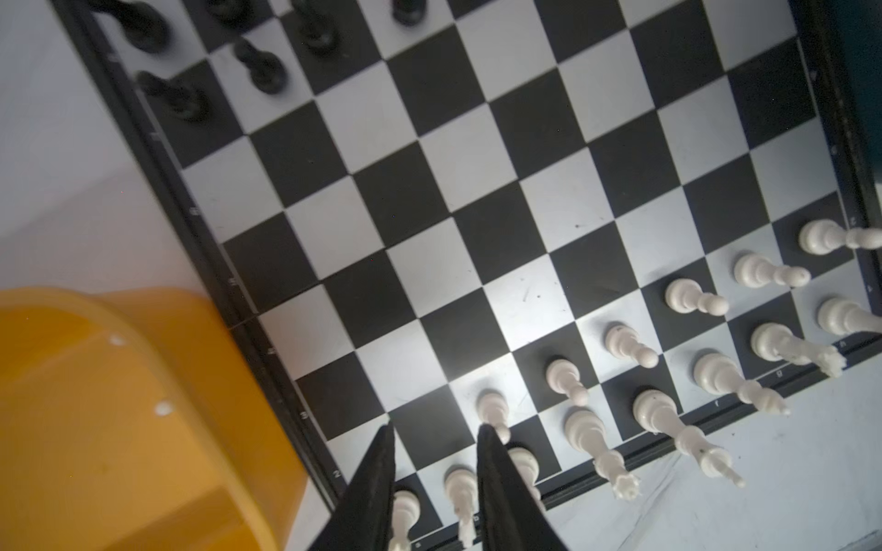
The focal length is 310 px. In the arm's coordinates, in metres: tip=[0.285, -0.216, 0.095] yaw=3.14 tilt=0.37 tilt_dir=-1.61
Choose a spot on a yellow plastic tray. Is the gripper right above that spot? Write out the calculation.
Yellow plastic tray: at (95, 429)
Going straight down, the gripper lands at: (431, 361)
Error right in the picture ≈ -0.193 m
Error up in the picture ≈ -0.042 m
Picture right, in the arm's axes = (cos(yaw), sin(yaw)) = (cos(3.14), sin(3.14)) = (-1.000, 0.002)
Picture up, in the arm's axes = (-sin(yaw), cos(yaw)) = (-0.002, -1.000)
Move = error right × picture right + error up × picture up = -0.193 × (-1.000, 0.002) + (-0.042) × (-0.002, -1.000) = (0.193, 0.042) m
New position = tip + move = (0.285, -0.216) + (0.193, 0.042) = (0.478, -0.174) m
Length of the move = √(0.193² + 0.042²) = 0.198 m
Lined up (within 0.02 m)? 0.198 ≥ 0.02, so no
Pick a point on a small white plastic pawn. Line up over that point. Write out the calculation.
Small white plastic pawn: at (493, 409)
Going straight down, the gripper lands at: (431, 361)
Error right in the picture ≈ 0.031 m
Error up in the picture ≈ -0.022 m
Picture right, in the arm's axes = (cos(yaw), sin(yaw)) = (cos(3.14), sin(3.14)) = (-1.000, 0.002)
Picture up, in the arm's axes = (-sin(yaw), cos(yaw)) = (-0.002, -1.000)
Move = error right × picture right + error up × picture up = 0.031 × (-1.000, 0.002) + (-0.022) × (-0.002, -1.000) = (-0.031, 0.022) m
New position = tip + move = (0.285, -0.216) + (-0.031, 0.022) = (0.254, -0.194) m
Length of the move = √((-0.031)² + 0.022²) = 0.038 m
Already lined up (within 0.02 m)? 0.038 ≥ 0.02, so no
